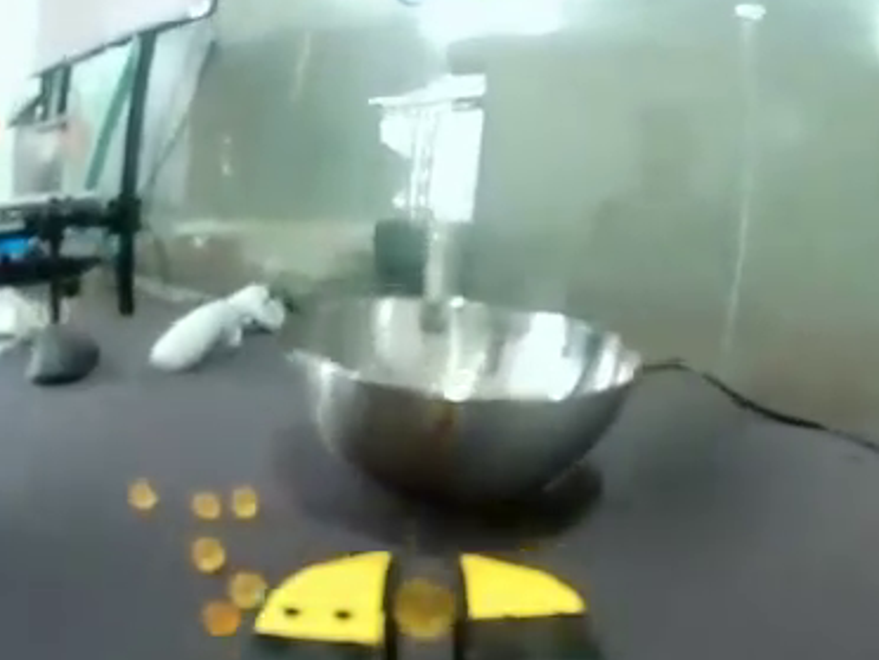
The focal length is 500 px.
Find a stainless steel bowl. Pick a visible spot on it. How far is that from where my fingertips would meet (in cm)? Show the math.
Where the fingertips would meet: at (466, 530), depth ≈ 12.8 cm
Stainless steel bowl: at (461, 400), depth ≈ 18.1 cm
Forward = object depth − fingertip depth = 18.1 − 12.8 = 5.3 cm
Right of the fingertips ≈ 0.2 cm
Down from the fingertips ≈ -2.8 cm
Distance = √(forward² + right² + down²) = √(5.3² + 0.2² + (-2.8)²) = 6.0 cm
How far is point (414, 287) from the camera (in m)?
0.747
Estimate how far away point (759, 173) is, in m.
0.439
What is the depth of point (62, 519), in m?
0.188
